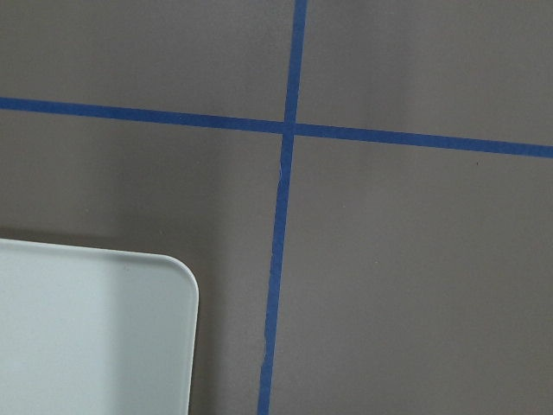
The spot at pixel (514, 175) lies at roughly 14 in from the camera.
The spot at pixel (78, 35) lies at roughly 13 in from the camera.
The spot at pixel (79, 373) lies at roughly 14 in from the camera.
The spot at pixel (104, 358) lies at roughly 14 in from the camera.
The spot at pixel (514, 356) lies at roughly 14 in from the camera.
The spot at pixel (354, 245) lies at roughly 14 in from the camera.
